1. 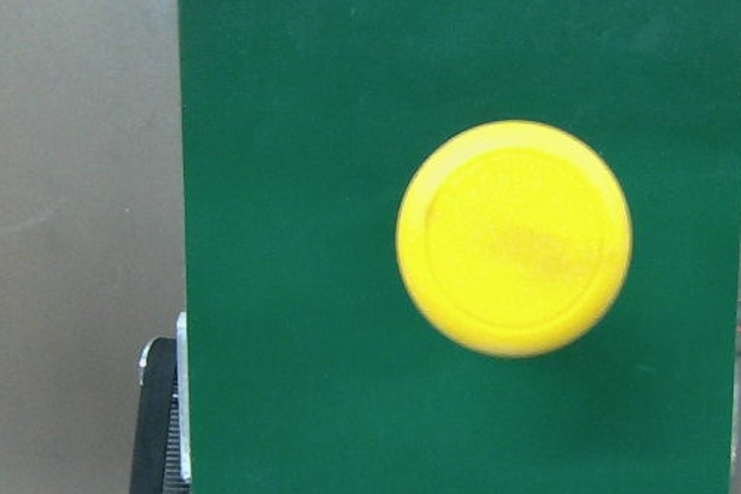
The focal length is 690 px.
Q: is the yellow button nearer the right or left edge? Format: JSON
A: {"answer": "right"}
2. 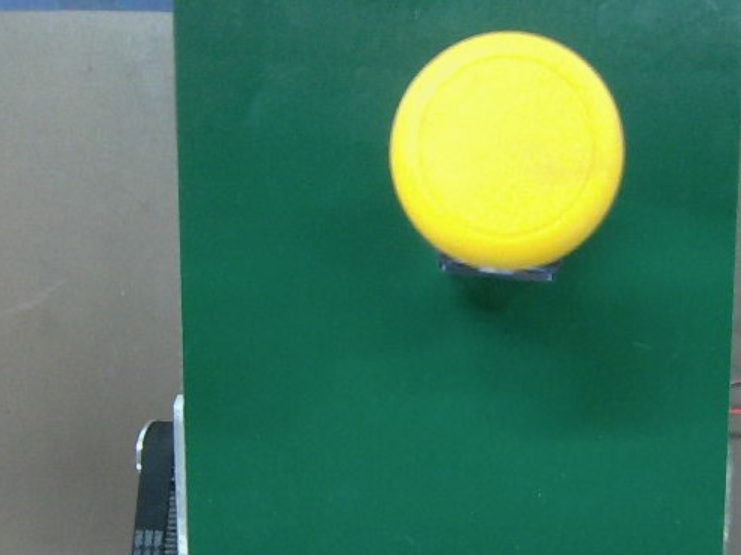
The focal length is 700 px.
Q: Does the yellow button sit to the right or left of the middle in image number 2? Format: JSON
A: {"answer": "right"}
